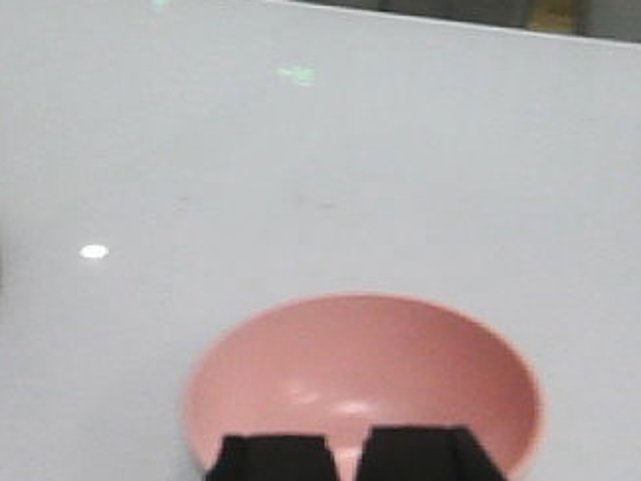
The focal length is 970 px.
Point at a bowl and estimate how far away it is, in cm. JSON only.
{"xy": [333, 365], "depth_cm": 42.5}
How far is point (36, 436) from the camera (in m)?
0.428
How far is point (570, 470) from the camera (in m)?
0.413
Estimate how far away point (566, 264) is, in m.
0.559
